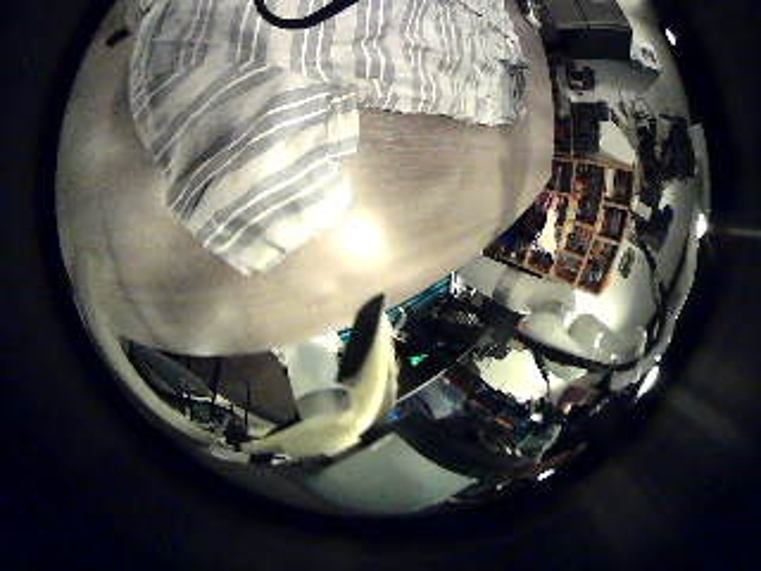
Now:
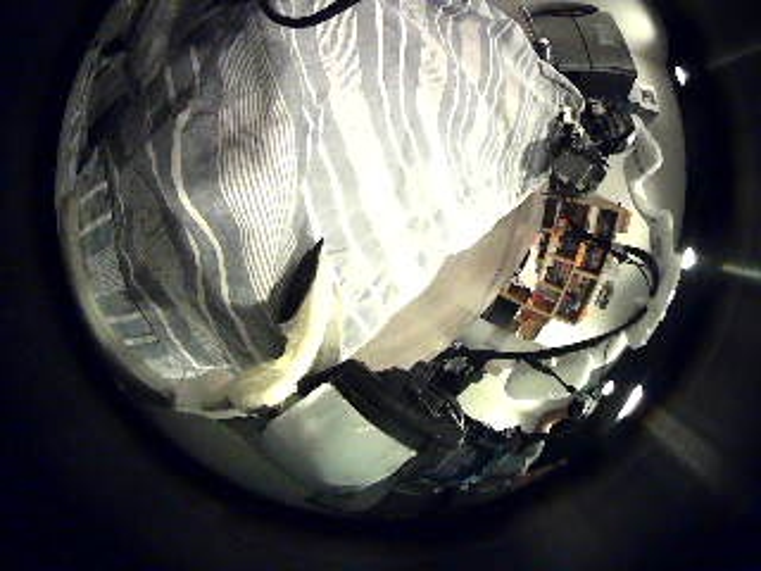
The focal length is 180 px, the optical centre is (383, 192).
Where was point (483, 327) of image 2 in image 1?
[494, 266]
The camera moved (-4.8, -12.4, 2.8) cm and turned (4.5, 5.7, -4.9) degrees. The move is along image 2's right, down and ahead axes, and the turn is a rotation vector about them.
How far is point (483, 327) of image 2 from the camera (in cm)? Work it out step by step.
Match in image 1: (494, 266)
Lens distortion: too large to triangulate
Estimated depth ≈ 37.1 cm
